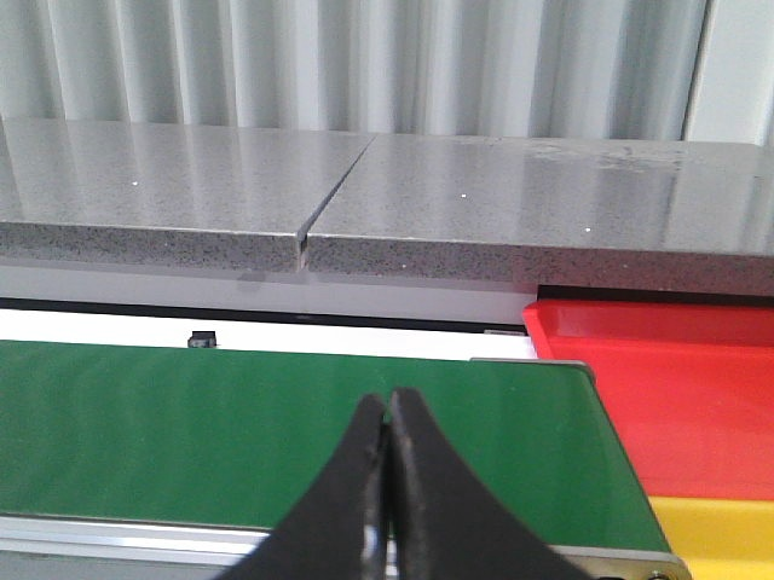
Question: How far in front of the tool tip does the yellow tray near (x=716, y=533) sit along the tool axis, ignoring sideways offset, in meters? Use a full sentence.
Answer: The gripper's remaining advance to be level with the yellow tray near (x=716, y=533) is 0.159 m.

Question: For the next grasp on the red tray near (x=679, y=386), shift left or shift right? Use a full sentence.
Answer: Horizontally, the red tray near (x=679, y=386) is offset from the gripper to the right.

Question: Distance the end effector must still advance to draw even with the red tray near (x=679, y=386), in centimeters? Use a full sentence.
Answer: The axial distance from the jaws to the red tray near (x=679, y=386) is 33.1 cm.

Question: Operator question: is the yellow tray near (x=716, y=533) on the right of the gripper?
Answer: yes

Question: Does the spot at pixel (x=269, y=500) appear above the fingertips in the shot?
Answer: No.

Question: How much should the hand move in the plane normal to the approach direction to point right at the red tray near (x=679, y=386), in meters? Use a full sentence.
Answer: To center the red tray near (x=679, y=386) on the tool axis, the gripper moves 0.235 m to the right and 0.185 m down.

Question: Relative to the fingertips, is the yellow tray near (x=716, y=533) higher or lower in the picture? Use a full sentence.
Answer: The yellow tray near (x=716, y=533) is lower in the picture.

